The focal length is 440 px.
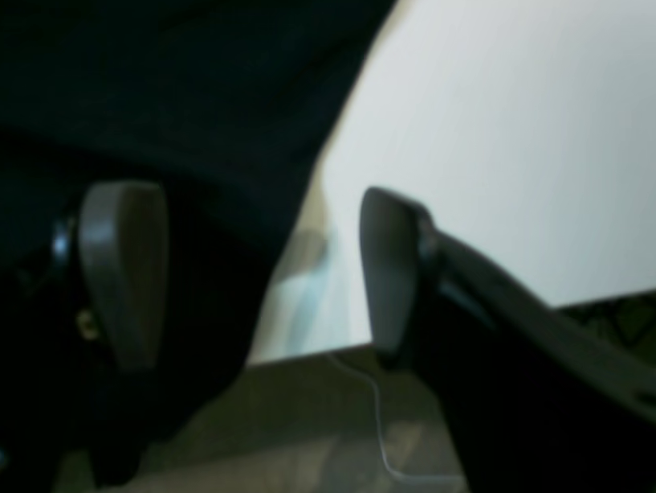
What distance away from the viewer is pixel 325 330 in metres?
0.130

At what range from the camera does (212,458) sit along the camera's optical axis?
0.873m

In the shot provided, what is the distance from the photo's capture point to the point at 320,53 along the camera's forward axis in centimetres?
12.0

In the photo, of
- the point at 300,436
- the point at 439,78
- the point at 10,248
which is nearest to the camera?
the point at 10,248

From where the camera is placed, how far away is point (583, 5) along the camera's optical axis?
14.4 centimetres

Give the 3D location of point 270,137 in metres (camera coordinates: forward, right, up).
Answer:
(0.118, -0.016, 0.029)

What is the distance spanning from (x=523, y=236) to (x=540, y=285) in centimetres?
1.7

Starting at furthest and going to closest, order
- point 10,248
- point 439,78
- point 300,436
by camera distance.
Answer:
point 300,436 → point 439,78 → point 10,248

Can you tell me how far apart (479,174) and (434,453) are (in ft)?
3.357

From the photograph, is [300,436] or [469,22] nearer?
[469,22]

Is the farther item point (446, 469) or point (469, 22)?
point (446, 469)

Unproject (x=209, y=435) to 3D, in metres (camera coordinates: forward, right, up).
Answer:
(0.864, -0.242, -0.383)

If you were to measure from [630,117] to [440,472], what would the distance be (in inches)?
41.22

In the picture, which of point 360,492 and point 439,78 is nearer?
point 439,78

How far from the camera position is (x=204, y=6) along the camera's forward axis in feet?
0.364

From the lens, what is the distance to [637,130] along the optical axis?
0.507ft

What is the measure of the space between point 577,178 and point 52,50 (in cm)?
15.6

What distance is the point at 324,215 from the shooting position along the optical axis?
12.6 cm

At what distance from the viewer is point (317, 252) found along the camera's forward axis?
12.6cm

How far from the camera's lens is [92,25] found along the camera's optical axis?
104 mm

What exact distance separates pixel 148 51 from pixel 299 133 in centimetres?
4.5

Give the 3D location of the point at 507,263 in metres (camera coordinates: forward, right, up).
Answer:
(0.145, 0.054, -0.005)

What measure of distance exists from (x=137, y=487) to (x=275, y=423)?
0.304 meters
